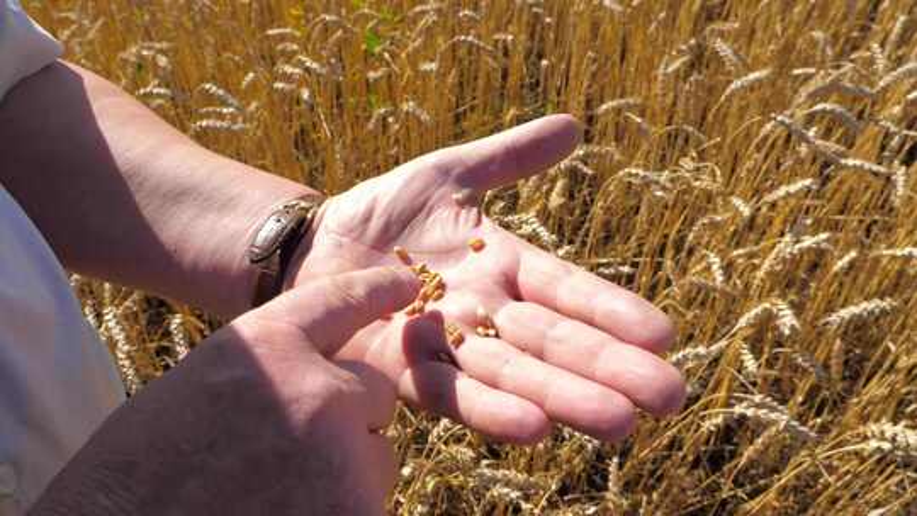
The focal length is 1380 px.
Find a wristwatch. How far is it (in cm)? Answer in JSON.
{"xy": [279, 245], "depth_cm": 69.0}
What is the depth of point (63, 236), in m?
0.701
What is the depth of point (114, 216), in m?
0.697
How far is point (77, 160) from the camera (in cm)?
69.5
